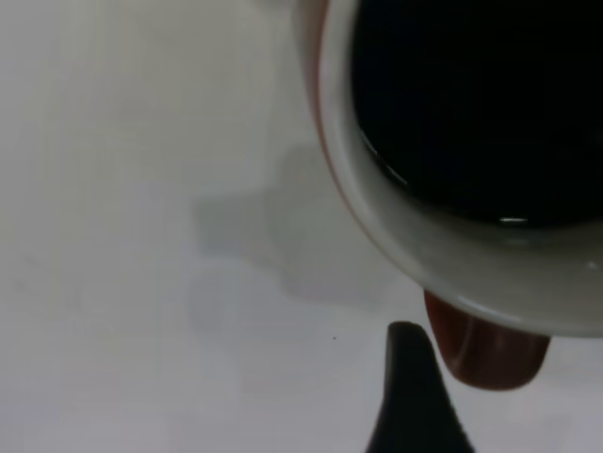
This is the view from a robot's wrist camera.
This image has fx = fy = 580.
Can you tell how far the spot at pixel (232, 70) is from the camera? Answer in centimeters.
17.7 cm.
need distance the spot at pixel (546, 366) to the spot at pixel (362, 382)
Answer in centimeters.
7.1 cm.
How far does the camera sit from the spot at pixel (58, 17)? Answer in centimeters.
17.3 cm.
Measure how far the spot at pixel (232, 70) and the spot at pixel (3, 272) are from each other. Answer in centimeters.
12.0 cm.
